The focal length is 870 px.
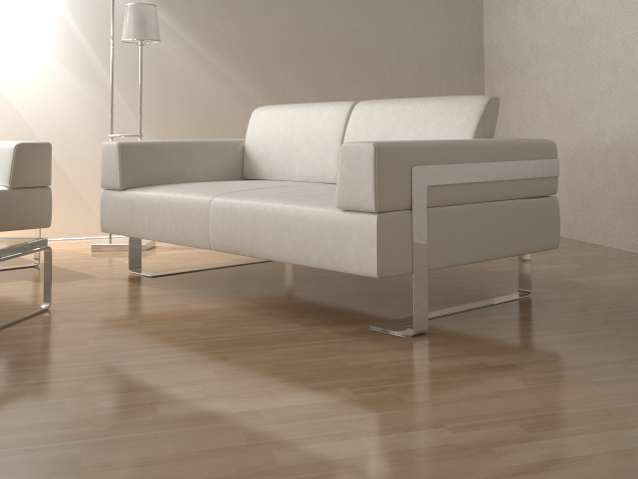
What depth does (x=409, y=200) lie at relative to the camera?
2611mm

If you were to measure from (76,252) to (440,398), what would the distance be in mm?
3086

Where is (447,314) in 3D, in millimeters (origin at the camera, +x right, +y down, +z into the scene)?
(426, 243, 2953)

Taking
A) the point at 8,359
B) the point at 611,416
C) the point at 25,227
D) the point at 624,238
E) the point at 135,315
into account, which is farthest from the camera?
the point at 624,238

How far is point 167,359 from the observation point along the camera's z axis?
251 centimetres

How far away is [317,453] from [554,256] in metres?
2.71

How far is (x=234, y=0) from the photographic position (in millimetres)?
5350

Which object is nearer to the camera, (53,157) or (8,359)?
(8,359)

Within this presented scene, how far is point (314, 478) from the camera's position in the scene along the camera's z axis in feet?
5.40

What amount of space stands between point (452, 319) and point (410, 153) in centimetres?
61

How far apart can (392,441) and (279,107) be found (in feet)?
7.98

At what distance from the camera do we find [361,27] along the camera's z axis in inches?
219

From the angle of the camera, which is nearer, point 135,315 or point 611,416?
point 611,416

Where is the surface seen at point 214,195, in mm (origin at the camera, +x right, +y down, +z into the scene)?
(-380, -163, 3249)

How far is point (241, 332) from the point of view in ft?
9.19

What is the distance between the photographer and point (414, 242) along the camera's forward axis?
8.63 ft

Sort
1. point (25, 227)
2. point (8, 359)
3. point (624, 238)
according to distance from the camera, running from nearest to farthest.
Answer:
point (8, 359) < point (25, 227) < point (624, 238)

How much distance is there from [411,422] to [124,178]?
2192 mm

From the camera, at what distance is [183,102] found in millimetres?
5356

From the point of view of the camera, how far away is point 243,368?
2.38 meters

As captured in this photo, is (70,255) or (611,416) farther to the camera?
(70,255)

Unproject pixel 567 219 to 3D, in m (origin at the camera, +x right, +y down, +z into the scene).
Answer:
(1.40, -0.10, 4.88)

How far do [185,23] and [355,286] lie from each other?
8.23 ft
